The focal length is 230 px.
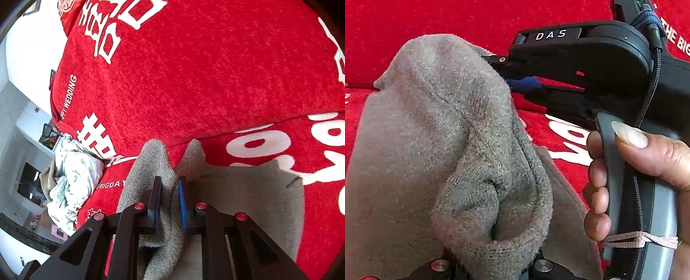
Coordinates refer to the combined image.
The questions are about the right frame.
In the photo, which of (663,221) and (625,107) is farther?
(625,107)

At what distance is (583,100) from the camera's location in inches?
6.70

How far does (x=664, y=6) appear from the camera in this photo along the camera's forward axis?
435mm

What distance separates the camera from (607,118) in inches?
5.10

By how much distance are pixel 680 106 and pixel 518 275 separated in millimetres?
105

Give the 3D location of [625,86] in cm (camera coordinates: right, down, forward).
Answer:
(6.2, -3.1, 12.2)

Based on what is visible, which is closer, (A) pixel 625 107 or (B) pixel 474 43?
(A) pixel 625 107

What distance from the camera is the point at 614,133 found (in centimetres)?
12.3

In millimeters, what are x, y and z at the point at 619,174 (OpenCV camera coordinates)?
(57, 18, 120)

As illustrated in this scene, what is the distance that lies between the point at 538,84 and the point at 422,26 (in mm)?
216

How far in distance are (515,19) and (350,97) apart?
0.980ft

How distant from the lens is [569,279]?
70 millimetres

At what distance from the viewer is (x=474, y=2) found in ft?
0.99

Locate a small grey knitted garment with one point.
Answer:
(449,143)

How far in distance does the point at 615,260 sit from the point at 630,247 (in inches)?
0.45

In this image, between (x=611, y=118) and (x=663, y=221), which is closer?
(x=663, y=221)

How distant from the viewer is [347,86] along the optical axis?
32.8 centimetres

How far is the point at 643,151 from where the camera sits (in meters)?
0.10
